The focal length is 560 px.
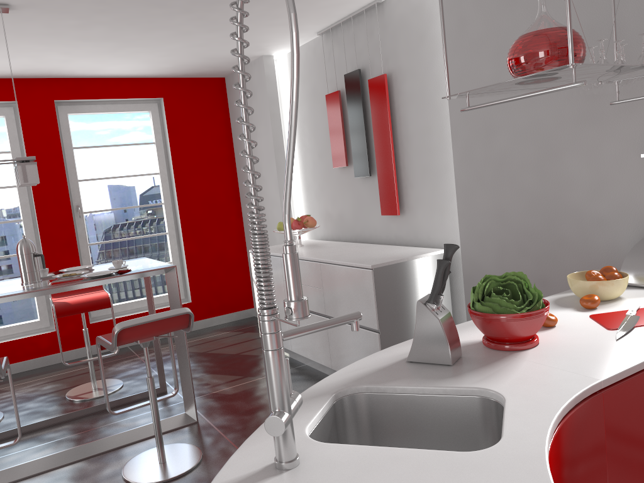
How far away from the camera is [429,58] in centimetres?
359

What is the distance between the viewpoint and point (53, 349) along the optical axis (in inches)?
204

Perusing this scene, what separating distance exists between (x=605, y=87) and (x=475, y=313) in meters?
0.99

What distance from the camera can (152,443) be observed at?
3.26 meters

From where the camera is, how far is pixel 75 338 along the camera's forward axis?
207 inches

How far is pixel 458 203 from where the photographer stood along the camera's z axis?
10.8 feet

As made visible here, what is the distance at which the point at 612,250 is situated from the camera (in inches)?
98.6

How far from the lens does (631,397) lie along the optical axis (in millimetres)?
1372

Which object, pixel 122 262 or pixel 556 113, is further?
pixel 122 262

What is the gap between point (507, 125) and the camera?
2.90 metres

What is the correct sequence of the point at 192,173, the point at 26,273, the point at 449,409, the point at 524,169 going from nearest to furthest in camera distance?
the point at 449,409
the point at 524,169
the point at 26,273
the point at 192,173

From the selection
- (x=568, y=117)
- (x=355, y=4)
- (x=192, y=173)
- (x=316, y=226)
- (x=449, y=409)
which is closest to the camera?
(x=449, y=409)

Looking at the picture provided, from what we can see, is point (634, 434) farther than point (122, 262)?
No

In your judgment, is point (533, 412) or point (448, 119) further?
point (448, 119)

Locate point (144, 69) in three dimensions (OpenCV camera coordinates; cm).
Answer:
(-164, -159, 515)

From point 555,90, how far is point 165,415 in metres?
3.14

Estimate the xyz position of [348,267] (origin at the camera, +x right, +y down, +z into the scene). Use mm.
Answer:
(169, 165, 3529)

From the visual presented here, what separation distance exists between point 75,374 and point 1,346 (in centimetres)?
78

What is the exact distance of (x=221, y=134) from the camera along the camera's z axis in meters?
5.92

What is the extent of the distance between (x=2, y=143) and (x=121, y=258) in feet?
4.81

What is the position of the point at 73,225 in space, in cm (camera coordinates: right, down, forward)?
(-232, -15, 522)

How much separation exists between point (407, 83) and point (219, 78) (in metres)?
2.74

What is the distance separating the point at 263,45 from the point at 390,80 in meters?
1.38
